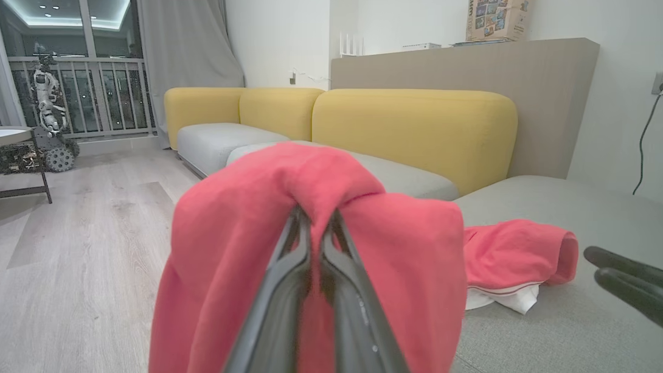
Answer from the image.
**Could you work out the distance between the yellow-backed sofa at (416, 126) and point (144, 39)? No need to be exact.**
Approximately 305 centimetres

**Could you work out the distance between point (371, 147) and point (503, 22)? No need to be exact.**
Approximately 85 centimetres

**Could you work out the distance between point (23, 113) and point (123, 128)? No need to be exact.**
Approximately 84 centimetres

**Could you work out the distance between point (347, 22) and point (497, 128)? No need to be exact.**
Approximately 154 centimetres

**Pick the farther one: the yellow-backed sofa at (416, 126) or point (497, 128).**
The yellow-backed sofa at (416, 126)

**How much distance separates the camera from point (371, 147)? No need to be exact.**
Approximately 161 centimetres

